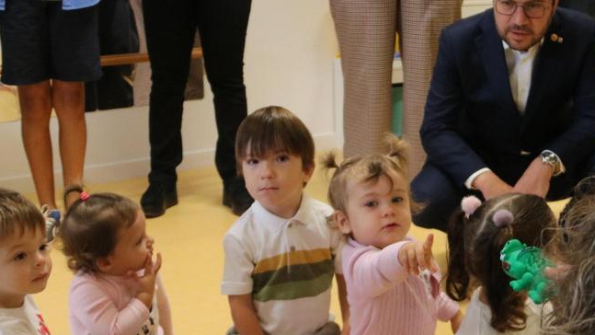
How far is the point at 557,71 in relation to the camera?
3004 mm

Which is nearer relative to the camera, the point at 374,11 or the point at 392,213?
the point at 392,213

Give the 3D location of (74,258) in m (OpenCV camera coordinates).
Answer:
(-0.48, 0.20, 2.29)

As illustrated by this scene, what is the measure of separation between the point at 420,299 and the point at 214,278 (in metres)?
1.20

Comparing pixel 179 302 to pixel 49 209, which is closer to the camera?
pixel 179 302

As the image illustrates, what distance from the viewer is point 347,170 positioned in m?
2.22

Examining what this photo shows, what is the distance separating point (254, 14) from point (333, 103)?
55cm

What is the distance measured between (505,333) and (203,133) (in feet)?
9.22

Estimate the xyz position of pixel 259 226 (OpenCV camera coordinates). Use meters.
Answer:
(-0.08, 0.13, 2.39)

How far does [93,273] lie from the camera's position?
2295mm

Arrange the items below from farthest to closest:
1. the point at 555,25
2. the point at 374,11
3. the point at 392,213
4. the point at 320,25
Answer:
the point at 320,25 → the point at 374,11 → the point at 555,25 → the point at 392,213

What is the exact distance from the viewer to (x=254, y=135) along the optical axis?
2.39m

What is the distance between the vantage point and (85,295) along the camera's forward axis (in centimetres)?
228

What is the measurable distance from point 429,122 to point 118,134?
172cm

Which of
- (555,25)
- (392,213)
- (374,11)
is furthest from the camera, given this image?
(374,11)

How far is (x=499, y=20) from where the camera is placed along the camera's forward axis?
2967mm

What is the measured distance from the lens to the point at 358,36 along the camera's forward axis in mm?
3661

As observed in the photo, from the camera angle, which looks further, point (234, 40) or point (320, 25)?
point (320, 25)

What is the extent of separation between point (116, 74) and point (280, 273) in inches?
84.7

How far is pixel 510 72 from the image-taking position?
3054 millimetres

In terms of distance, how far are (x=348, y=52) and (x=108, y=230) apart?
1.66 m

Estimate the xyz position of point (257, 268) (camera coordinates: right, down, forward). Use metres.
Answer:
(-0.09, 0.23, 2.39)

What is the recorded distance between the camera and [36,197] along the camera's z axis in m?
4.18
